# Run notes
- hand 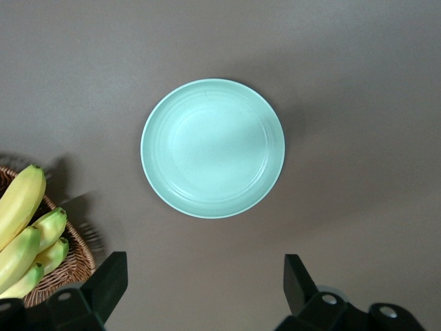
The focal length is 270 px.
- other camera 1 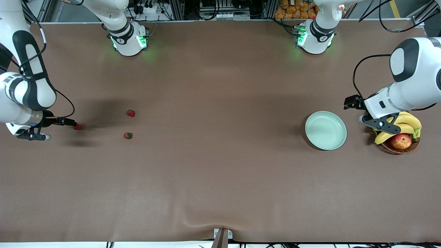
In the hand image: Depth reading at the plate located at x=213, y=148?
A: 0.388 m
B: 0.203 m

A: 0.388 m

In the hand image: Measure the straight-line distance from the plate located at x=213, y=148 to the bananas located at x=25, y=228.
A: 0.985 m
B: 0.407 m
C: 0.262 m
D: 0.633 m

C: 0.262 m

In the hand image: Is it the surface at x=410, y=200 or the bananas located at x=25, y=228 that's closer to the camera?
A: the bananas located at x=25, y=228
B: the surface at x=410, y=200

A: the bananas located at x=25, y=228

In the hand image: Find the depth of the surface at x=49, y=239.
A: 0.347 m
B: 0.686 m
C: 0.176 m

A: 0.347 m

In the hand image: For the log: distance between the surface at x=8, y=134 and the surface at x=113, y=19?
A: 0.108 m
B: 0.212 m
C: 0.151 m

B: 0.212 m

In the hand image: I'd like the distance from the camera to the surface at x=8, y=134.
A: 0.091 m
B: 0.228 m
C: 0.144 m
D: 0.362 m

D: 0.362 m

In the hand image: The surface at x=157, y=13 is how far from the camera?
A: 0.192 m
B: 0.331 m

B: 0.331 m

